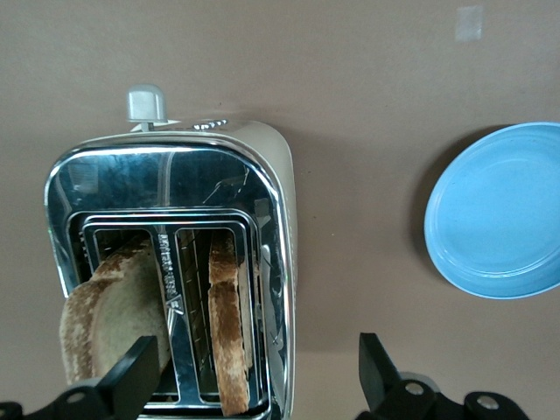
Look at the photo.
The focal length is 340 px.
Which direction, left or right, in the camera's frame, would you tell someone to slide the gripper so it sits level with the toaster side to side? Answer: left
To drag the blue plate @ [493, 220] away from the centre of the photo, which way should it be pulled, right or left? Answer: right
Which way must the camera pan, right or left, for the blue plate @ [493, 220] to leave the frame without ever passing the middle? Answer: left
If only the right half of the picture were kept, would the toaster be cropped out? Answer: yes
